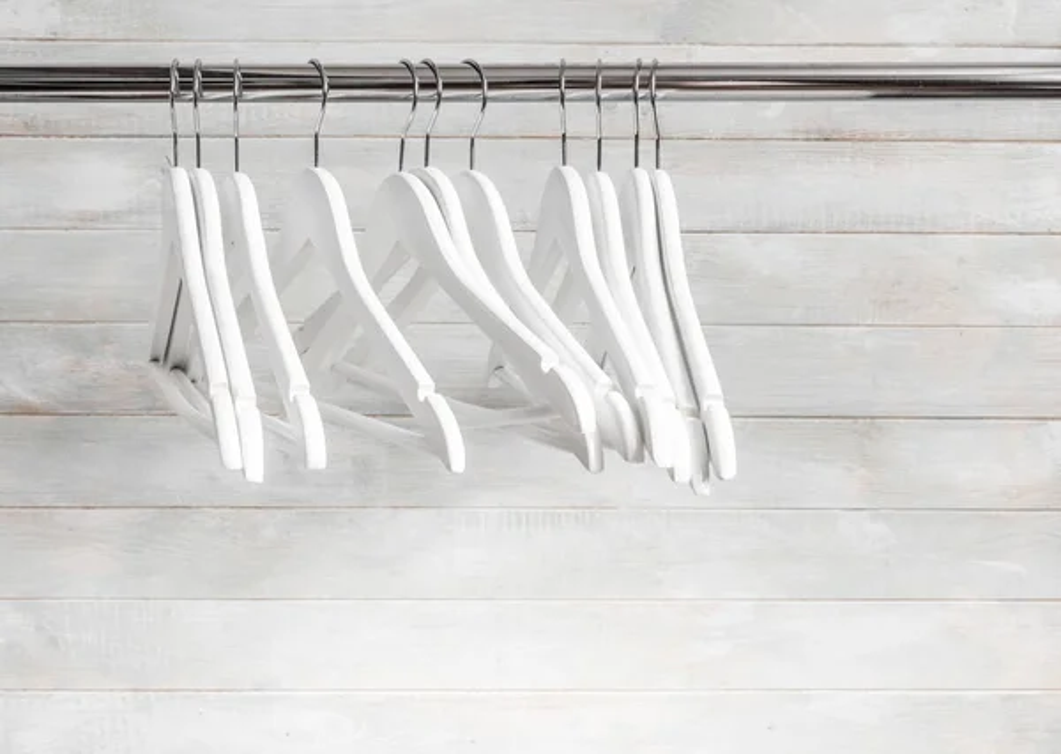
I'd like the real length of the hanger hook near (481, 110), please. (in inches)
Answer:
2.6 inches
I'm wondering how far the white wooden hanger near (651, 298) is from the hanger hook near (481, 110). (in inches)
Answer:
7.0 inches
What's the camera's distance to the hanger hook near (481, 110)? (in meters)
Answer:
1.289 meters
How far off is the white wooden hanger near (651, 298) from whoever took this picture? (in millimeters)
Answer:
1225 millimeters
